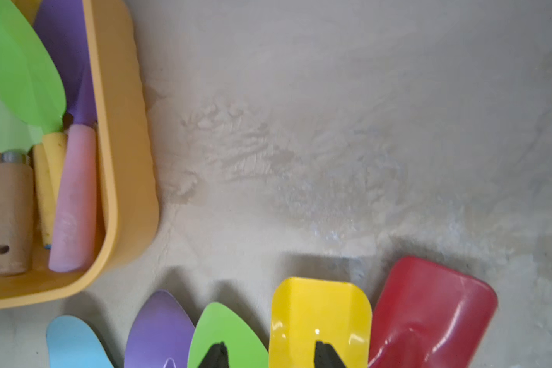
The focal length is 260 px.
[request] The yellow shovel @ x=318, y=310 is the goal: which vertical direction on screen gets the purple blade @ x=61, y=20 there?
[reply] Down
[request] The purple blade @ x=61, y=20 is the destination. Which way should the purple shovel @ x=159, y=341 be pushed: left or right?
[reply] Left
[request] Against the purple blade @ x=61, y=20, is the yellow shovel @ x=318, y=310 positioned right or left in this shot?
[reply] Right
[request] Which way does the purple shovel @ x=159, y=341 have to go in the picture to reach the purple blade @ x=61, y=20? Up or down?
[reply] Up
